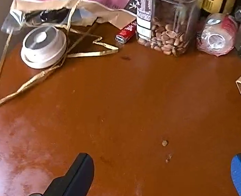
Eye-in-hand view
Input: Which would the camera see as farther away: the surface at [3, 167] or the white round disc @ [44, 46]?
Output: The white round disc @ [44, 46].
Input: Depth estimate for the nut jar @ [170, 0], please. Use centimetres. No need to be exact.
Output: 24 centimetres.
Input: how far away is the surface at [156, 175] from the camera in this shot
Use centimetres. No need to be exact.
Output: 22 centimetres.
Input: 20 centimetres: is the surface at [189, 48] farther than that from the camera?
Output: Yes.
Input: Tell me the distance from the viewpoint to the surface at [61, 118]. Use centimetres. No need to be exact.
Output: 27 centimetres.
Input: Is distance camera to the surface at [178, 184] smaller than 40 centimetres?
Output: Yes.
